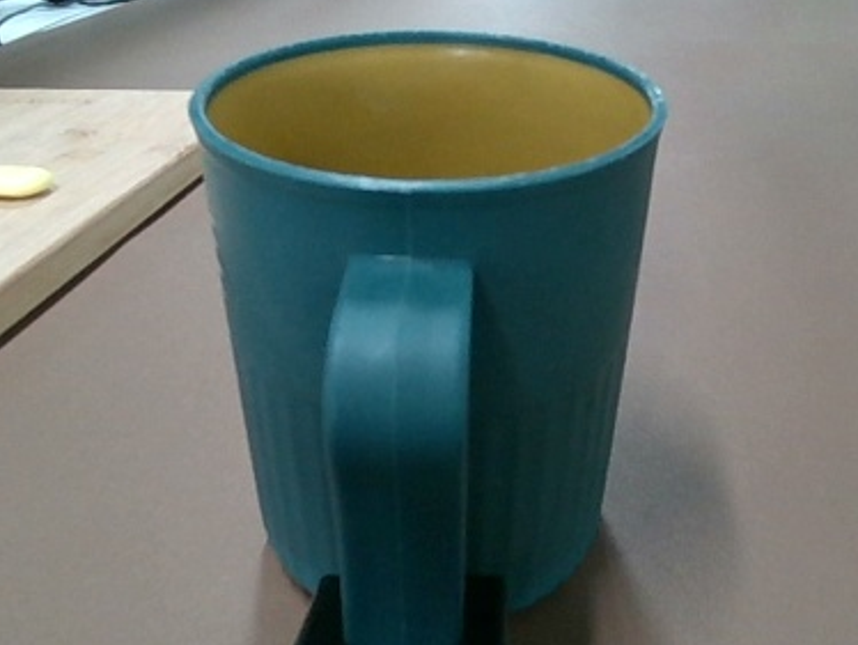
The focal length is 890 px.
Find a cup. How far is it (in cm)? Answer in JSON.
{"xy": [430, 196], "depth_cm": 11.7}
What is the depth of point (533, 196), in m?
0.12
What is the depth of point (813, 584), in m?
0.18
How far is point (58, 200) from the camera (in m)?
0.34
